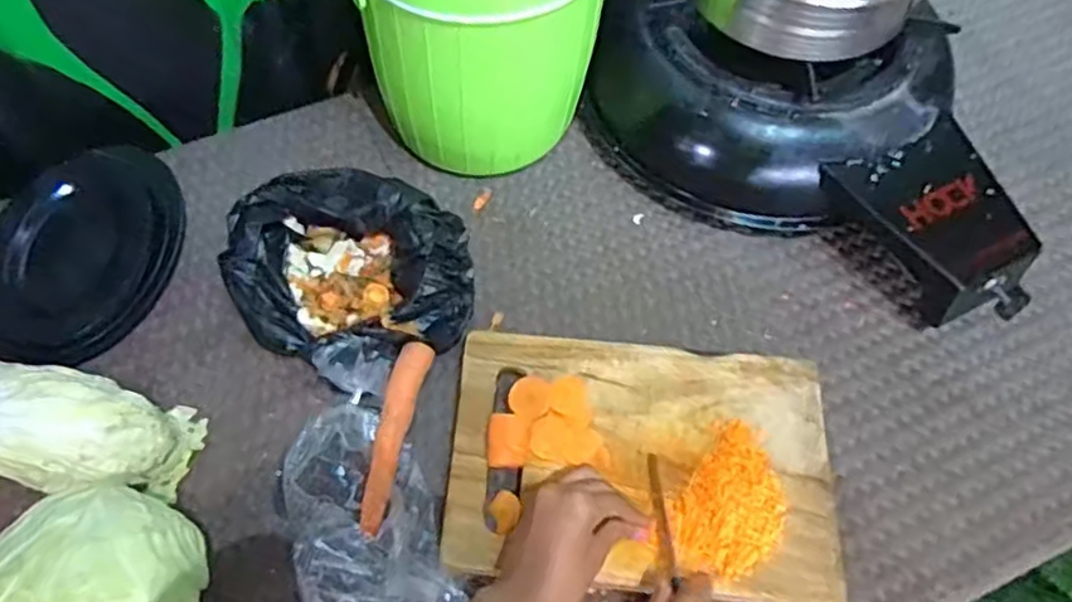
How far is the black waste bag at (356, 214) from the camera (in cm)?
67.0
